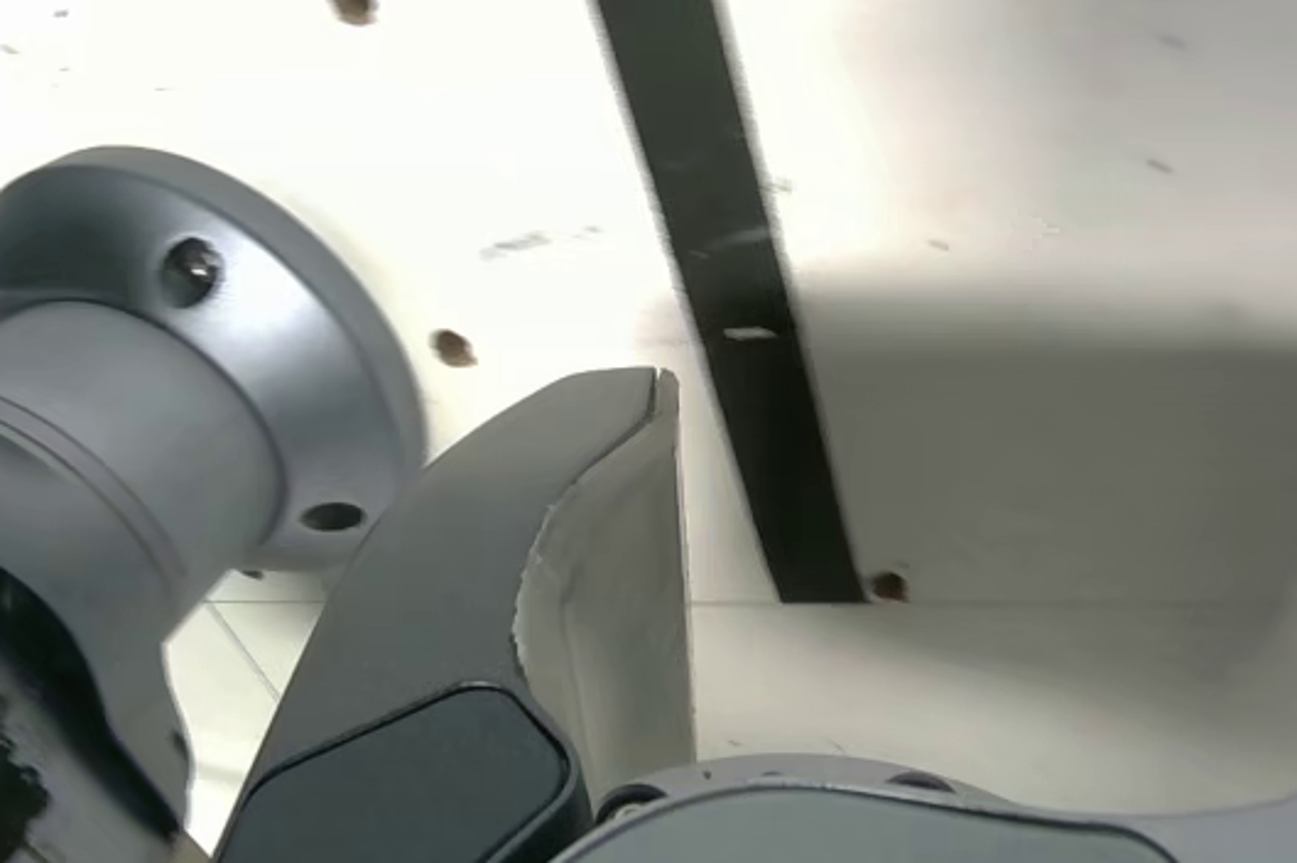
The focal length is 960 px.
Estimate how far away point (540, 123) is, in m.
0.161
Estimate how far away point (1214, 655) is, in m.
0.191
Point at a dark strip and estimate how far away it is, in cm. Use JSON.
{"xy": [714, 243], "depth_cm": 16.6}
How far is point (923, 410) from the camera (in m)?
0.175
